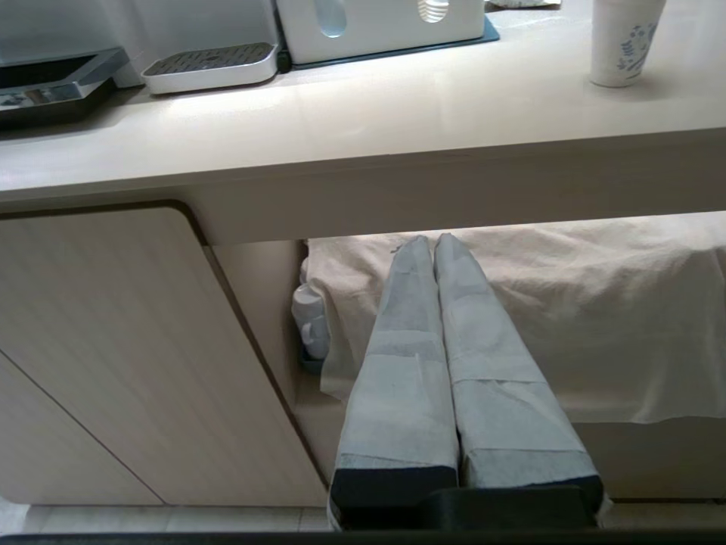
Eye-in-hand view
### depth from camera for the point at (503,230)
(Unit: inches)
31.2 in.

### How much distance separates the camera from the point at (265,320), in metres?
0.753 m.

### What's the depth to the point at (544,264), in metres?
0.767 m.

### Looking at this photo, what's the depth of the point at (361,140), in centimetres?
51.2 cm.

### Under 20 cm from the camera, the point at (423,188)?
No.

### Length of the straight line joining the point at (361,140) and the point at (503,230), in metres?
0.370 m.

